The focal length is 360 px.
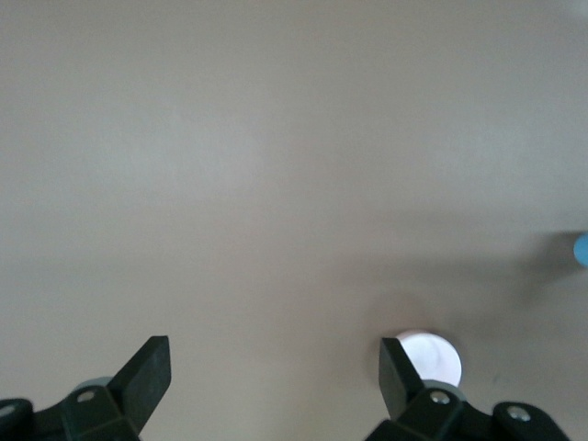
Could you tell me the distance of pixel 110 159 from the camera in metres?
0.578

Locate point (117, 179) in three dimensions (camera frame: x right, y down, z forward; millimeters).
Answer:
(-295, -74, 582)

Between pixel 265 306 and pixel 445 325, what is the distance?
0.302 m

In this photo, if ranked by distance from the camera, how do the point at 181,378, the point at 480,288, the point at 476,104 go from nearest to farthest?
the point at 476,104, the point at 480,288, the point at 181,378

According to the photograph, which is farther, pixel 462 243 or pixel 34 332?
pixel 34 332

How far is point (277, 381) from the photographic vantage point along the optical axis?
2.014 feet

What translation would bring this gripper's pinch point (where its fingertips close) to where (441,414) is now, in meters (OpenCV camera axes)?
(0.050, -0.010, -0.067)

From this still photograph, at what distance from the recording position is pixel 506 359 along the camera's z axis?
23.40 inches

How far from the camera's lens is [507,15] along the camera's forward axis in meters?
0.529

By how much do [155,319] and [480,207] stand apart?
1.866 ft

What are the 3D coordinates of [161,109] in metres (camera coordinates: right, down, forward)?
(-0.216, -0.183, 0.565)

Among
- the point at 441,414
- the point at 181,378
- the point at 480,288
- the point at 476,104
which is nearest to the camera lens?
the point at 441,414

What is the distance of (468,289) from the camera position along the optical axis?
582 mm

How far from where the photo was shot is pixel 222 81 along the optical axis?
0.556 meters

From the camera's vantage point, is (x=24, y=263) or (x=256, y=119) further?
(x=24, y=263)

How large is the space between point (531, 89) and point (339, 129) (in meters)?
0.298

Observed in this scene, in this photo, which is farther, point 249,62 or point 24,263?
point 24,263

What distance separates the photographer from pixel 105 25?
1.815ft

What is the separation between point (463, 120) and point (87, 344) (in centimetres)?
73.0

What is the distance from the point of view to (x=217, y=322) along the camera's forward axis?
0.605 m

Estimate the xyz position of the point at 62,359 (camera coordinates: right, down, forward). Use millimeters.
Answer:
(-414, 240, 625)

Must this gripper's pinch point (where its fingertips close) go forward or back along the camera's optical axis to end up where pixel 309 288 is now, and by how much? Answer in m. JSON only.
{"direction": "forward", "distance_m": 0.427}

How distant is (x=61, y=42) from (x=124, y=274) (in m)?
0.383

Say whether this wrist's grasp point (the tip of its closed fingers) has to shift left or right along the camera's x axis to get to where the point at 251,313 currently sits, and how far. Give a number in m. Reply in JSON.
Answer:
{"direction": "left", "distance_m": 0.067}

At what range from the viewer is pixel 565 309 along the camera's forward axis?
1.902ft

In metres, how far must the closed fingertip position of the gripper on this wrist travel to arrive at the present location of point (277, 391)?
0.507

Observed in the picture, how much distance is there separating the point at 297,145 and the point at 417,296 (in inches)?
12.39
